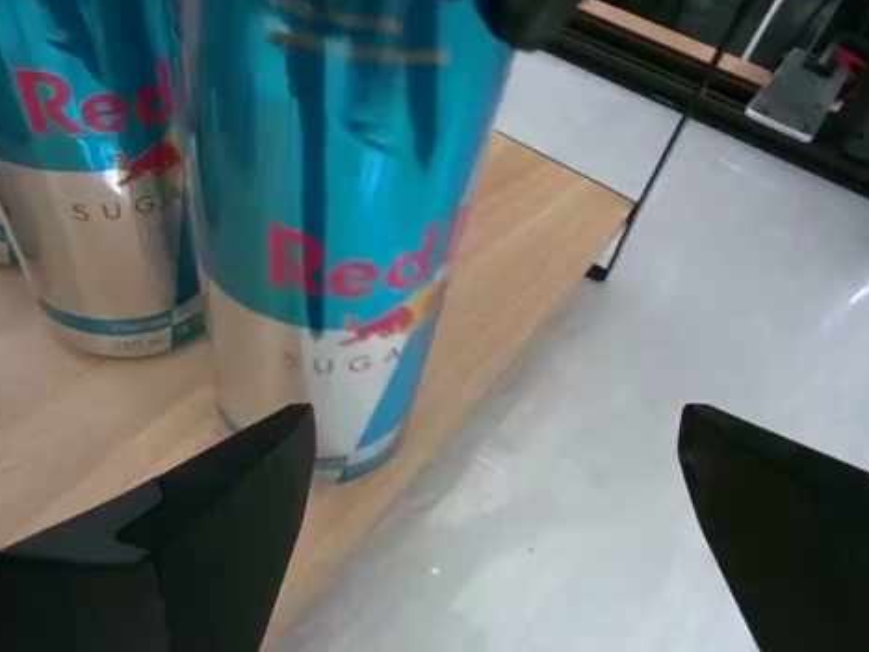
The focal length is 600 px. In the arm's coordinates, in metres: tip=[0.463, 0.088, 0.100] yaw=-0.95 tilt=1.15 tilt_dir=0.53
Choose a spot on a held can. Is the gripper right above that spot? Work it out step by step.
Held can: at (331, 272)
Going straight down, the gripper lands at: (408, 620)
Error right in the image: about -0.033 m
Error up in the image: about 0.015 m
Image right, in the arm's axes = (cos(yaw), sin(yaw)) = (cos(-0.95), sin(-0.95)) = (0.582, -0.813)
Image up, in the arm's axes = (-sin(yaw), cos(yaw)) = (0.813, 0.582)
Move = error right * image right + error up * image up = -0.033 * (0.582, -0.813) + 0.015 * (0.813, 0.582) = (-0.007, 0.036) m
Goal = tip + move = (0.463, 0.088) + (-0.007, 0.036) = (0.456, 0.124) m
Length of the move = sqrt((-0.007)^2 + 0.036^2) = 0.037 m
Lined up (within 0.02 m)? 0.037 >= 0.02, so no
